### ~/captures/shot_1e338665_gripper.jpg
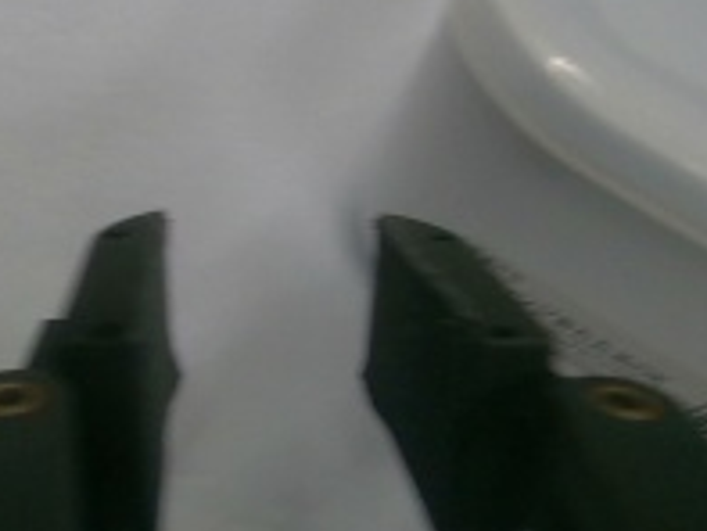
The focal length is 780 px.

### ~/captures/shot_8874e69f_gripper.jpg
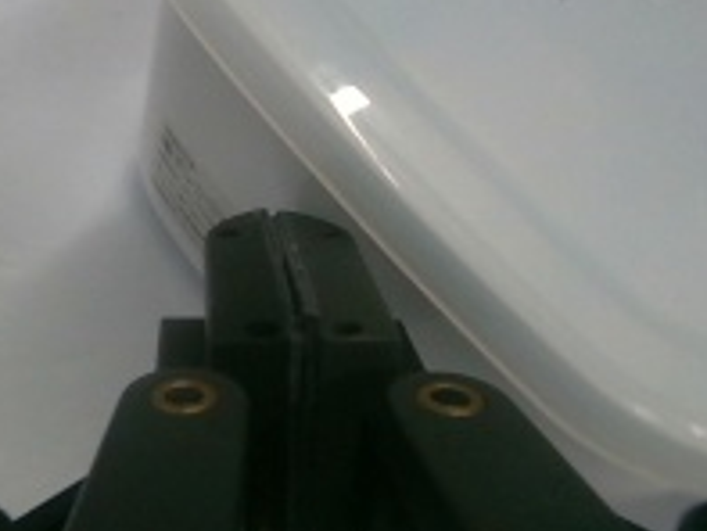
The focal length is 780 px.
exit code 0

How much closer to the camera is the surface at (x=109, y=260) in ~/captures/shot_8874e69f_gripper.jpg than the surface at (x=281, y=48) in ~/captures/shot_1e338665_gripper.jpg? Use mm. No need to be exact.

34 millimeters.

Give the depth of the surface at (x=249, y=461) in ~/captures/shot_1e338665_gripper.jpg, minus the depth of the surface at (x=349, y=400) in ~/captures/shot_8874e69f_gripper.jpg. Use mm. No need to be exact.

43 millimeters.

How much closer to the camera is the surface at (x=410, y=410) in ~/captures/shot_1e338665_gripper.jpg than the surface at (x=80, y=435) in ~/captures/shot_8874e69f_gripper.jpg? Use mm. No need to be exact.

30 millimeters.

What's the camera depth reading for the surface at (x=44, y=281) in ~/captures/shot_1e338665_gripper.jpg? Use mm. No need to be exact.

129 millimeters.

